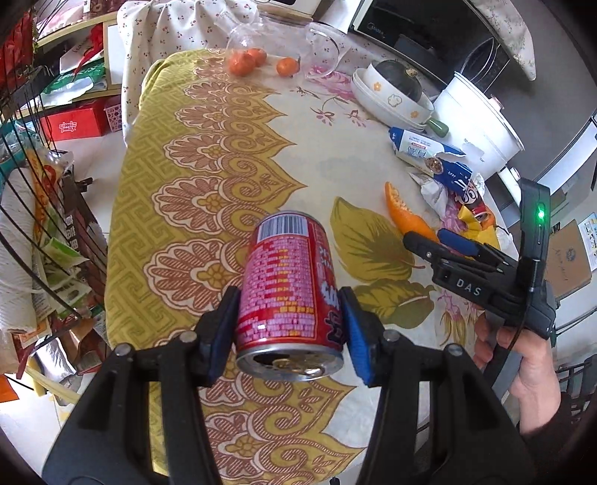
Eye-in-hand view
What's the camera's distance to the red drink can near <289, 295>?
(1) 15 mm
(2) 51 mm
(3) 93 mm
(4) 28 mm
(3) 93 mm
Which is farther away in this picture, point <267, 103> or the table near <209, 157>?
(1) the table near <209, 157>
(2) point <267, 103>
(2) point <267, 103>
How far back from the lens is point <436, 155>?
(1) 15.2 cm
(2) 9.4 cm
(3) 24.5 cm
(3) 24.5 cm
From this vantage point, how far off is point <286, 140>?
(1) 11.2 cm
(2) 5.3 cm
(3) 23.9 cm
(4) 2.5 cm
(3) 23.9 cm
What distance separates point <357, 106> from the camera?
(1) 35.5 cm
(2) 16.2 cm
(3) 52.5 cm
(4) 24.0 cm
(1) 35.5 cm
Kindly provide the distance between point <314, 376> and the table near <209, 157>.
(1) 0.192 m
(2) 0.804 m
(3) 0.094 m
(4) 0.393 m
(1) 0.192 m
